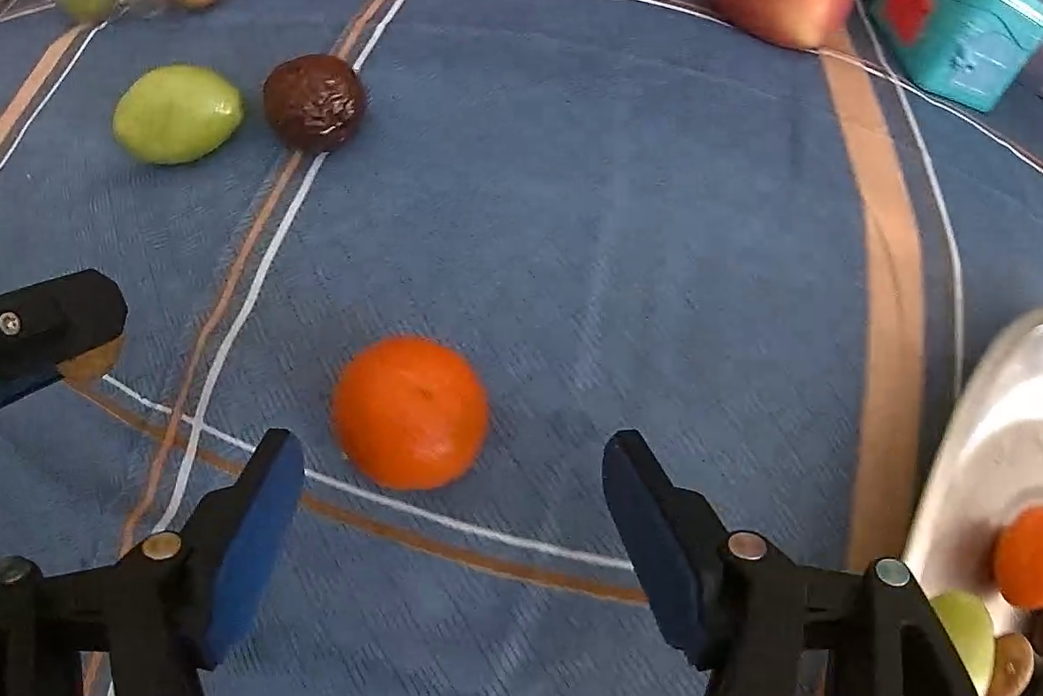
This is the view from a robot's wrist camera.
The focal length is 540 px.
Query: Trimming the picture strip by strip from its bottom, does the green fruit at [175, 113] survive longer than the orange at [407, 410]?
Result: Yes.
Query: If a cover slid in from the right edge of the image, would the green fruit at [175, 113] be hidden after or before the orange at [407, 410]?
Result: After.
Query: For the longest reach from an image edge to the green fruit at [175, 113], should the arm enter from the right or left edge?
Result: Right.
